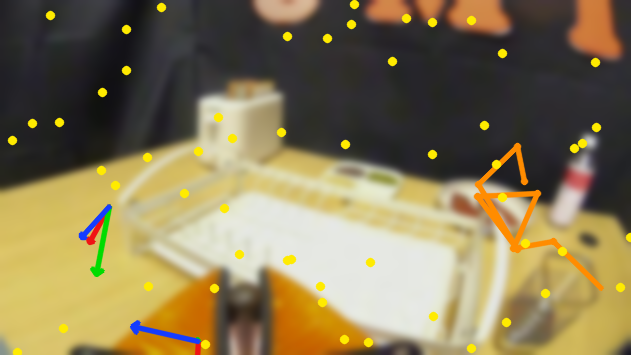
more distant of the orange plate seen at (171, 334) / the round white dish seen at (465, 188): round white dish
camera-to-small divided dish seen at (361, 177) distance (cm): 66.2
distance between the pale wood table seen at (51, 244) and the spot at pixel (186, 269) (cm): 20.7
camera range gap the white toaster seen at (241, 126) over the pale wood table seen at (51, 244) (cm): 27.1
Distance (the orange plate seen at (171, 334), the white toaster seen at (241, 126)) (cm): 55.5
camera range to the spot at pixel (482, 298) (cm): 33.7
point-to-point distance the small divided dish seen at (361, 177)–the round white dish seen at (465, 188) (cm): 22.3
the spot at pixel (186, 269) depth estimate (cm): 33.8
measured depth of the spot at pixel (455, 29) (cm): 61.5
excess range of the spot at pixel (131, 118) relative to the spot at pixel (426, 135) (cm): 20.9
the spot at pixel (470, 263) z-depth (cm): 33.8
